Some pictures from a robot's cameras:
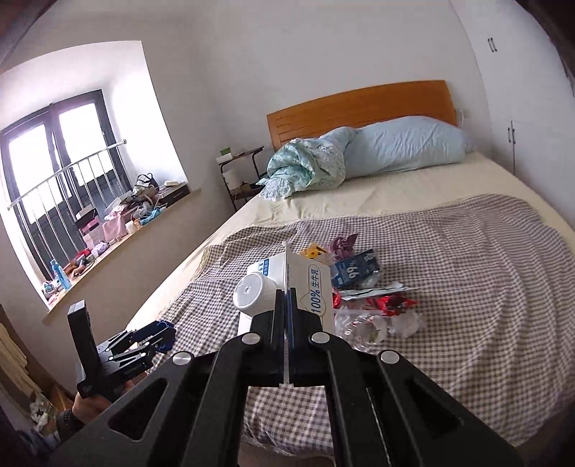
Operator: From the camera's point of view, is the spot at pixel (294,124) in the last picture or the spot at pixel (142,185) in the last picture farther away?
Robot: spot at pixel (294,124) in the last picture
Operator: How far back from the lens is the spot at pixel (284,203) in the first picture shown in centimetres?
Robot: 128
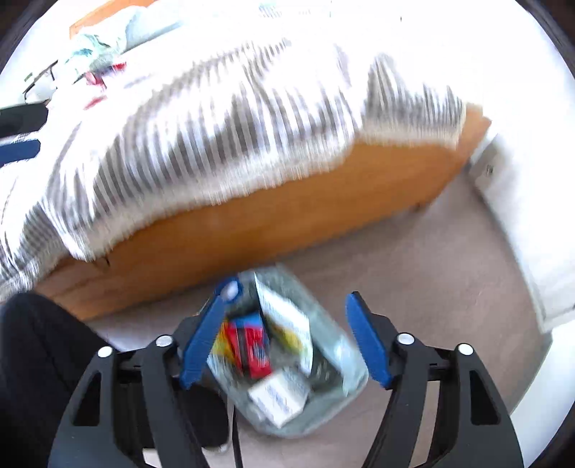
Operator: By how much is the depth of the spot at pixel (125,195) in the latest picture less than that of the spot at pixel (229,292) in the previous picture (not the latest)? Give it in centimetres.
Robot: 48
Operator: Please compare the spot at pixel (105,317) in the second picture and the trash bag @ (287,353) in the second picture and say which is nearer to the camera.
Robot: trash bag @ (287,353) in the second picture
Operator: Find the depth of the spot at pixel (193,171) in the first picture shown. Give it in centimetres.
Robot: 184
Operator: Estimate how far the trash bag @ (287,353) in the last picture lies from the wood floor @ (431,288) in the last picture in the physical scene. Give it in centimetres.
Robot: 47
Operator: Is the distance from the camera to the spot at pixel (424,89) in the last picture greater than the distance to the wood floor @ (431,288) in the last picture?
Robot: no
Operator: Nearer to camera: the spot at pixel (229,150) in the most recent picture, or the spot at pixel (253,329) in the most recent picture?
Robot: spot at pixel (229,150) in the most recent picture
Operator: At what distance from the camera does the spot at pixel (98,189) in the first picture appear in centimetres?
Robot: 159
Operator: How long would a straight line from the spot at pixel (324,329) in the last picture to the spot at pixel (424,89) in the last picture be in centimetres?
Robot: 41
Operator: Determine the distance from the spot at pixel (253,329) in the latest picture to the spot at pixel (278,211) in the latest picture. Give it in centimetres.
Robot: 20
